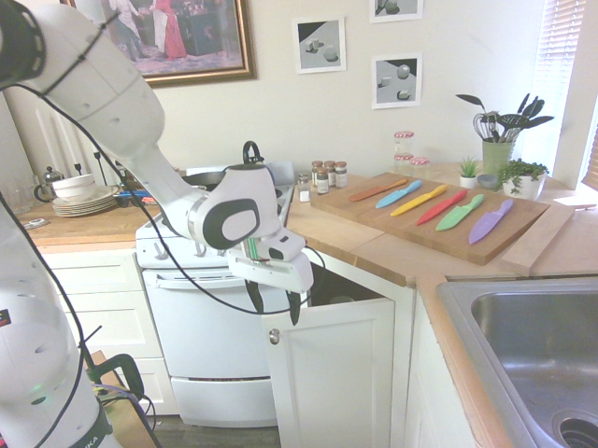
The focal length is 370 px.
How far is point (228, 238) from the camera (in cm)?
61.5
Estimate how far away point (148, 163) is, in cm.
60.2
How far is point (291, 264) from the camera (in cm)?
69.1
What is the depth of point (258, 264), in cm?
75.9
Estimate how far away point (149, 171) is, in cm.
61.3
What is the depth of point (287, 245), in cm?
69.1
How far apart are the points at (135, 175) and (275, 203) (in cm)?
24.6
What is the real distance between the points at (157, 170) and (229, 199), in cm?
13.3
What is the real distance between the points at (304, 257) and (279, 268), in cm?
5.6
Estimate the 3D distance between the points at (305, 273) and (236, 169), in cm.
23.4
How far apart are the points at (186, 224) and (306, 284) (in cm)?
25.0
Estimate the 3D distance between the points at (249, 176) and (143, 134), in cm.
20.4
